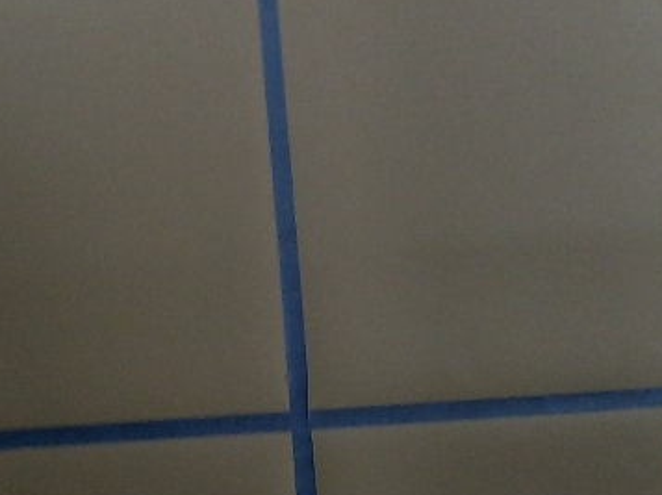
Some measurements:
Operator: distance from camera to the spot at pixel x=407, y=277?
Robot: 16.6 in
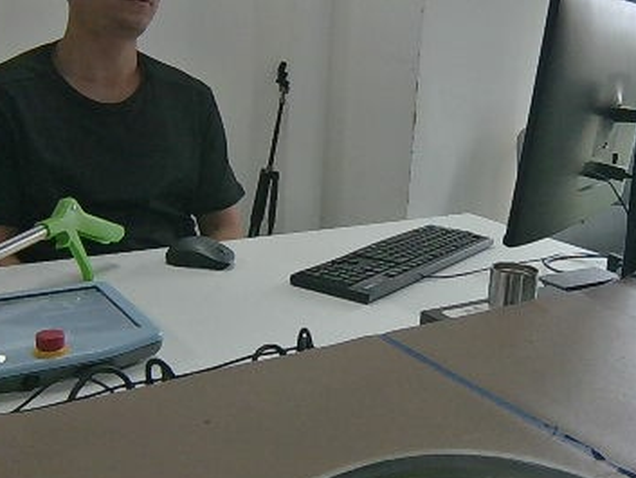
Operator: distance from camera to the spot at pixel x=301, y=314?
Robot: 43.8 in
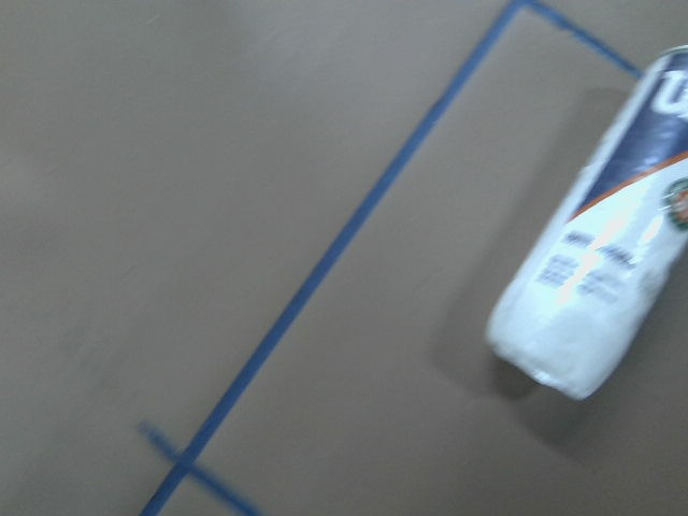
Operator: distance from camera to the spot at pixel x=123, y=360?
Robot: 13.4 in
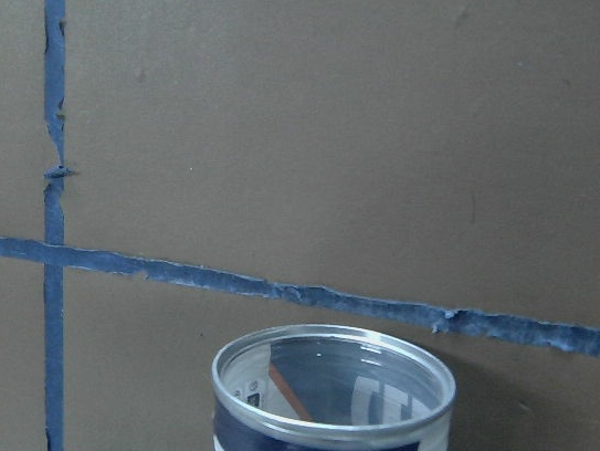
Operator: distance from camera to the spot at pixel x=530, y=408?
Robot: 7.3 in
